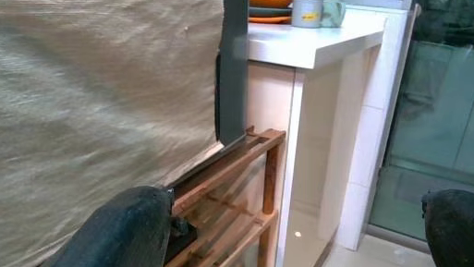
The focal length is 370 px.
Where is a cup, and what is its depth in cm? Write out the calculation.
Pixel: (307, 7)
Edges: (293, 10), (322, 12)
Span in the image = √((322 − 293)² + (12 − 10)²) = 29 px
Actual span ≈ 7.3 cm
Distance from the camera = focal length × actual span ÷ span in the image = 370 × 7.3 ÷ 29 = 93.1 cm
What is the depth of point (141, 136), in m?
0.383
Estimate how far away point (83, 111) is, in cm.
31.6
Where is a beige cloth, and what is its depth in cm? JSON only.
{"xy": [98, 36], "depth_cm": 31.0}
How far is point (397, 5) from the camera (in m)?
1.073
